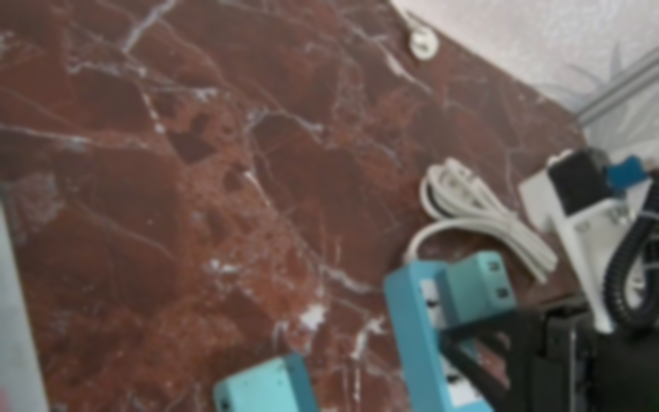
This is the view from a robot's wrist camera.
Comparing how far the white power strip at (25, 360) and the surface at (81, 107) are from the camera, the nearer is the white power strip at (25, 360).
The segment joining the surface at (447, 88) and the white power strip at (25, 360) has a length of four hundred seventy-three millimetres.
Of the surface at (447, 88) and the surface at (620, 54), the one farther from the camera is the surface at (620, 54).
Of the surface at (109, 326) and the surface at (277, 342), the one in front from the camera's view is the surface at (109, 326).
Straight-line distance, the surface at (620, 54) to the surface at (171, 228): seven hundred fifty-two millimetres.
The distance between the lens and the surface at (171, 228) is two hundred seventy-six millimetres.
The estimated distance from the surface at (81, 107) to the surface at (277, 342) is one hundred seventy-three millimetres.
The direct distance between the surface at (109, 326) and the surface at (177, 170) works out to ninety-seven millimetres.
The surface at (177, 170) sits two hundred ninety-four millimetres from the camera.
